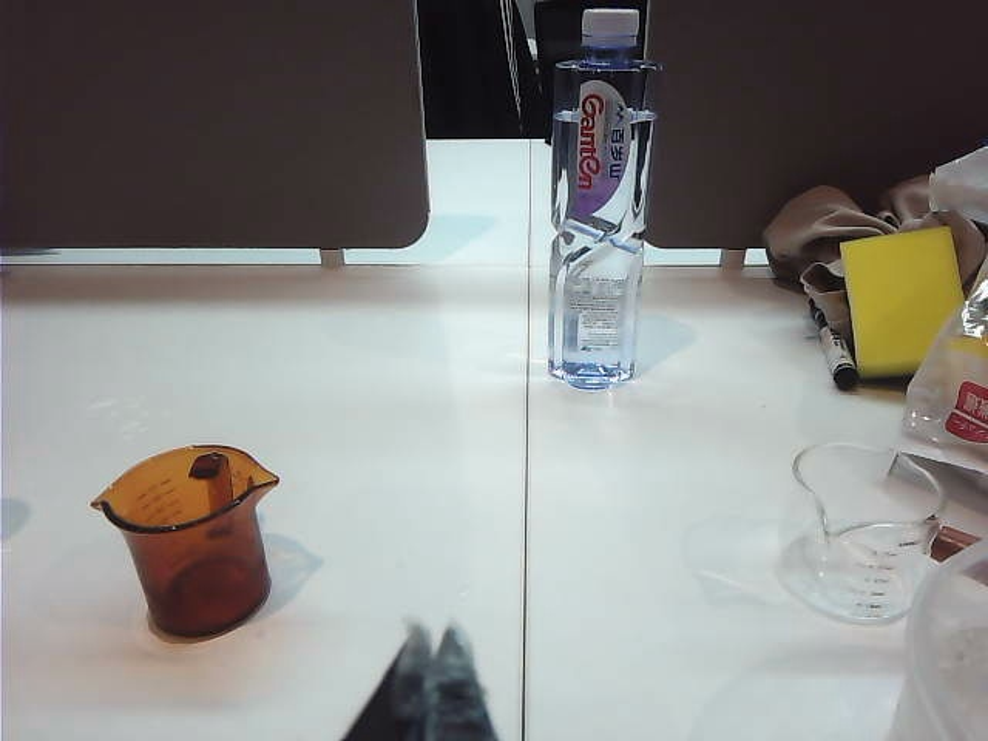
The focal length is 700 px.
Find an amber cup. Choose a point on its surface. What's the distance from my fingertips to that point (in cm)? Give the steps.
Where the fingertips would meet: at (437, 641), depth ≈ 9.6 cm
Amber cup: at (192, 539), depth ≈ 27.0 cm
Ahead = object depth − fingertip depth = 27.0 − 9.6 = 17.4 cm
Right of the fingertips ≈ -11.0 cm
Down from the fingertips ≈ 2.8 cm
Distance = √(ahead² + right² + down²) = √(17.4² + (-11.0)² + 2.8²) = 20.8 cm
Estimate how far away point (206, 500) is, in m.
0.320
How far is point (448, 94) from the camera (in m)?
2.612
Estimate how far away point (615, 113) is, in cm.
40.1
